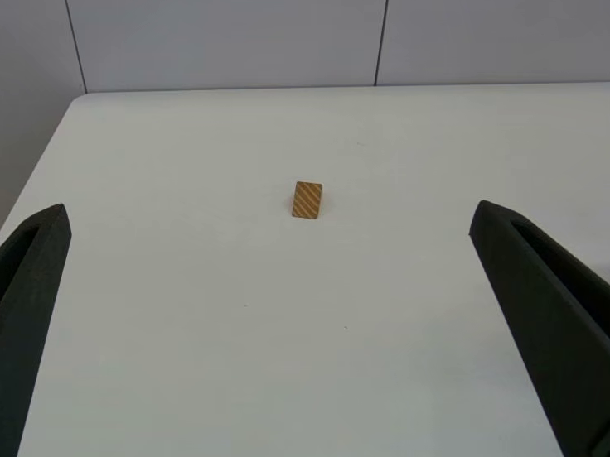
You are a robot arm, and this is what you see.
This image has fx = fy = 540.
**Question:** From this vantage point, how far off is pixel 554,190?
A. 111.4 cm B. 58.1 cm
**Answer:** B.

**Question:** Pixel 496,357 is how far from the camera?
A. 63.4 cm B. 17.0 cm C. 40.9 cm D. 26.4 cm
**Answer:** C.

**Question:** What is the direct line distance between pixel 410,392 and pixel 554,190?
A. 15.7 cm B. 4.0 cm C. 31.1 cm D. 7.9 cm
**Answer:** C.

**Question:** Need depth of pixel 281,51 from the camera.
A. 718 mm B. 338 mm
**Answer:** A.

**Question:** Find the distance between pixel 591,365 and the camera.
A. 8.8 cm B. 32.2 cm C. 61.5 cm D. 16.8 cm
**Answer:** A.

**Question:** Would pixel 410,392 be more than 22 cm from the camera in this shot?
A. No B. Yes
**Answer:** B.

